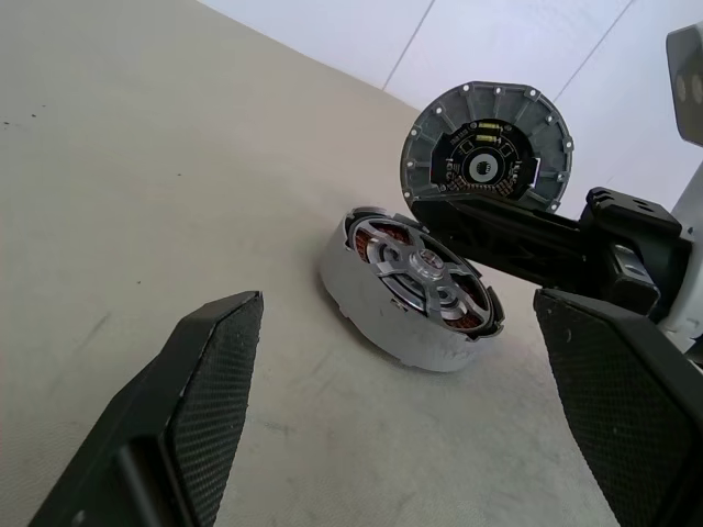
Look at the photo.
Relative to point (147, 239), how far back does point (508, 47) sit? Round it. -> 26 inches
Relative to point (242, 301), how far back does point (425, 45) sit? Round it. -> 27 inches
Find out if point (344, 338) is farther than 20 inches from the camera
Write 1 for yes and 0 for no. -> 0
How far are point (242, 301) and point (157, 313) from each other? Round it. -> 3 inches
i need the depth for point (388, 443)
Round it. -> 6 inches
